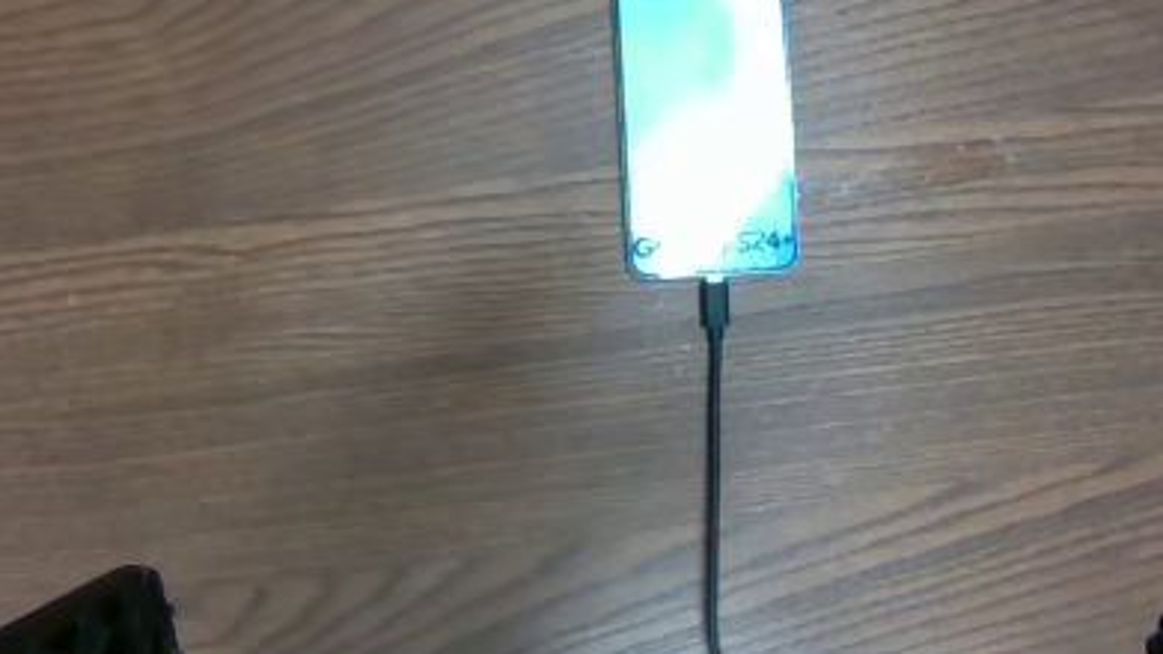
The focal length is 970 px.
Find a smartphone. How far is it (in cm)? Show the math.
Location: (709, 147)
Edges: (621, 101), (790, 93)
Span in the image = sqrt((790 - 621)^2 + (101 - 93)^2) = 169 px
Physical span: about 7.5 cm
Distance from the camera = focal length * physical span / span in the image = 970 * 7.5 / 169 = 43.0 cm
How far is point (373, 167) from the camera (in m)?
0.43
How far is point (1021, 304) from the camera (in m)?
0.44
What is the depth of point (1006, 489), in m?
0.44
